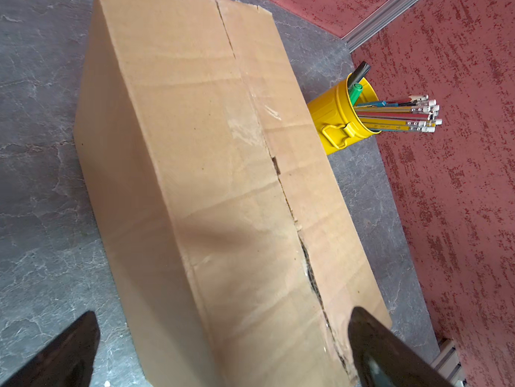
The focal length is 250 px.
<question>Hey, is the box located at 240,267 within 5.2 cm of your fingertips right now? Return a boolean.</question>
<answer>True</answer>
